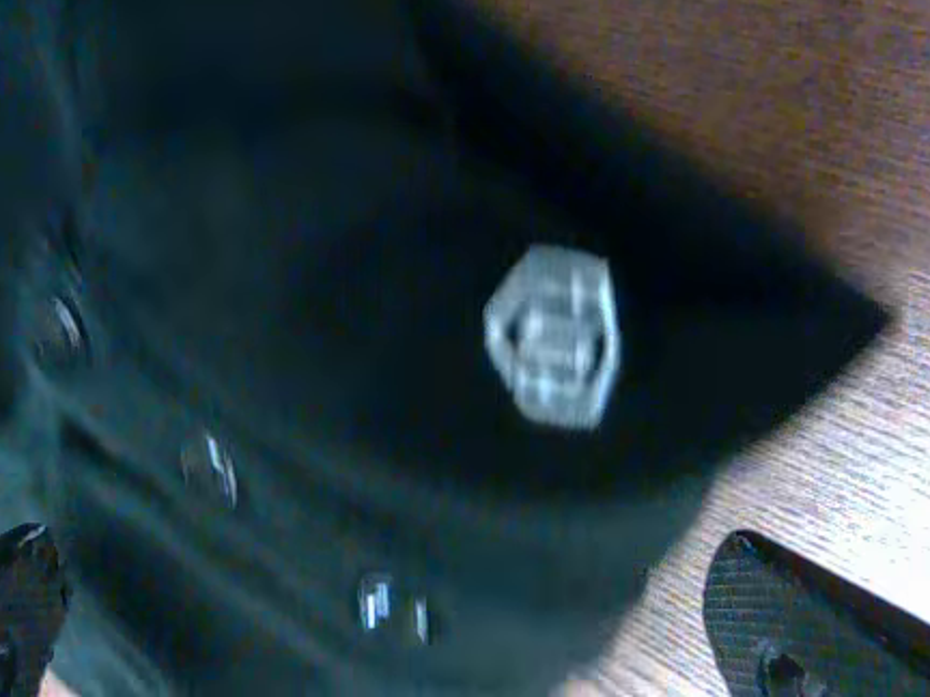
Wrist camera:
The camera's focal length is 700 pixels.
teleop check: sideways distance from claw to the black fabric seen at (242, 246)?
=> 32 millimetres left.
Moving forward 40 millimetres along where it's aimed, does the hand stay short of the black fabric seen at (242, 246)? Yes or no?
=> Yes.
